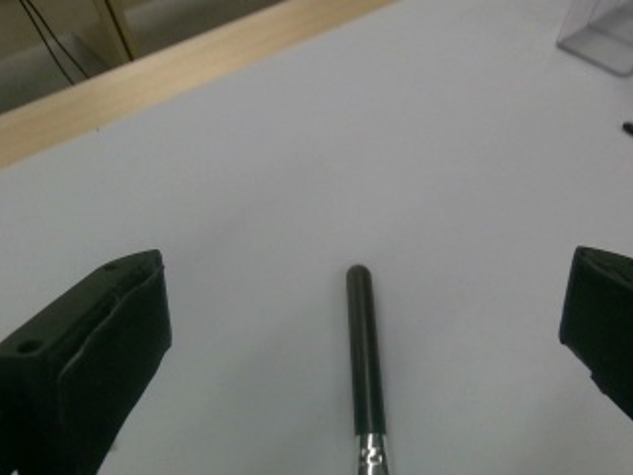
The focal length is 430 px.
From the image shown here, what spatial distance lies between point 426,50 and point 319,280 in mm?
213

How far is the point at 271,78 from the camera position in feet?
1.01

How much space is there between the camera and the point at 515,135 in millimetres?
266

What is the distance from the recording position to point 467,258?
215 millimetres

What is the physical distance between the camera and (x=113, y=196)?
248mm

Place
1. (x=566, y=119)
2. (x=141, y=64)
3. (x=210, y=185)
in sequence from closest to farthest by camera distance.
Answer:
1. (x=210, y=185)
2. (x=566, y=119)
3. (x=141, y=64)

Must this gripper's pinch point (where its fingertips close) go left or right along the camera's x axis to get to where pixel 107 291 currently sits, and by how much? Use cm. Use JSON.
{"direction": "left", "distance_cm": 4.7}

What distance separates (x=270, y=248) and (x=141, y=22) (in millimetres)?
1791

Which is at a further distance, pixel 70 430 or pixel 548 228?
pixel 548 228

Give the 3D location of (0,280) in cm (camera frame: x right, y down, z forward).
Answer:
(-15.9, 2.2, 21.8)

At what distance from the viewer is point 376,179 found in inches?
9.79

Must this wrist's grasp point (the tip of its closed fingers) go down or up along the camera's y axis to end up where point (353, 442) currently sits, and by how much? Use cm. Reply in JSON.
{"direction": "down", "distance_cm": 7.3}

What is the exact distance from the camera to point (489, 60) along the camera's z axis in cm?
31.2

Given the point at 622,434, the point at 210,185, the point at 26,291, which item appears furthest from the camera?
the point at 210,185

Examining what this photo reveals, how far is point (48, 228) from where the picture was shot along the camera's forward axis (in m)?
0.24

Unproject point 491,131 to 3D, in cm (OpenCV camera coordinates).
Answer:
(11.0, -6.7, 26.8)

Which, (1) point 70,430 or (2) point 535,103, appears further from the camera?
(2) point 535,103

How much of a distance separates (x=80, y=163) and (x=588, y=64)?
35.4cm

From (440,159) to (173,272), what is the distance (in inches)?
6.47

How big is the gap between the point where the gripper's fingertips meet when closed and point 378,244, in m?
0.11

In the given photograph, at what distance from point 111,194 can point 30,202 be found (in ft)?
0.15

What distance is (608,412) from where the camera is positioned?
17.0 cm

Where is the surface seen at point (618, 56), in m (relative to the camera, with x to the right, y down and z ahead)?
(0.210, -0.126, 0.293)

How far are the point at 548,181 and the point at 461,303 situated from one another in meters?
0.10

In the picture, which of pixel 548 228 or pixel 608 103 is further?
pixel 608 103

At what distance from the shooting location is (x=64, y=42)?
1.48m

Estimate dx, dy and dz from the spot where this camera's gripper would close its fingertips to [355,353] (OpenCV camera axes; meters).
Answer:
(0.005, 0.041, 0.065)
